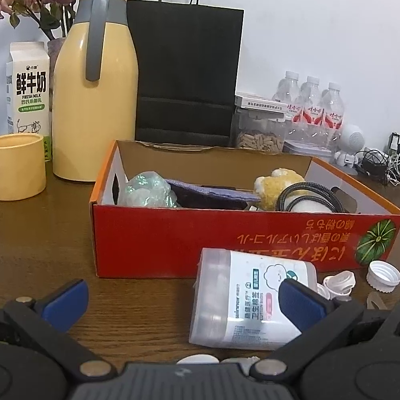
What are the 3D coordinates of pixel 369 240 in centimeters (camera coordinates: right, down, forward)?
(18.3, 4.2, 28.3)

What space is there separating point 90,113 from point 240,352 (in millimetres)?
366

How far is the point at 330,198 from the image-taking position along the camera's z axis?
13.17 inches

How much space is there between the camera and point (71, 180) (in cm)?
44.0

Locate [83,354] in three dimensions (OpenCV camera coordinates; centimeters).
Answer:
(-2.8, 3.8, 6.2)

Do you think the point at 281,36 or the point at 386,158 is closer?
the point at 281,36

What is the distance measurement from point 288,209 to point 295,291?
21.6 cm

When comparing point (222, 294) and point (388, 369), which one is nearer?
point (388, 369)

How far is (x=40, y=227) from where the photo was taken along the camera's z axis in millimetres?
305

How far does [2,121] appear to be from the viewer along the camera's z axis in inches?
23.67

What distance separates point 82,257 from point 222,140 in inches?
15.97

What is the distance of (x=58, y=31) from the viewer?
0.484 meters

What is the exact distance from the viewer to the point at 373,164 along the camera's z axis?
0.729m

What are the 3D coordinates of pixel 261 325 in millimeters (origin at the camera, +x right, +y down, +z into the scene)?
(38, 75, 167)

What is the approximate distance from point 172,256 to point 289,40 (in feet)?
2.113

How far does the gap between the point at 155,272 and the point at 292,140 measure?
54.2cm

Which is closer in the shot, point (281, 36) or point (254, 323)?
point (254, 323)

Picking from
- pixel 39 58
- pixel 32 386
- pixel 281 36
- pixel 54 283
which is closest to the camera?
pixel 32 386

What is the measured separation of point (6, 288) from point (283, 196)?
294mm

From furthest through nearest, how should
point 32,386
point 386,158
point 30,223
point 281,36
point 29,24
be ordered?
point 386,158 → point 281,36 → point 29,24 → point 30,223 → point 32,386

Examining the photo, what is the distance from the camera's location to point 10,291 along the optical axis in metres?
0.204

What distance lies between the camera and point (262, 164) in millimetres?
473

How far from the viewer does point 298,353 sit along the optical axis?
0.065m
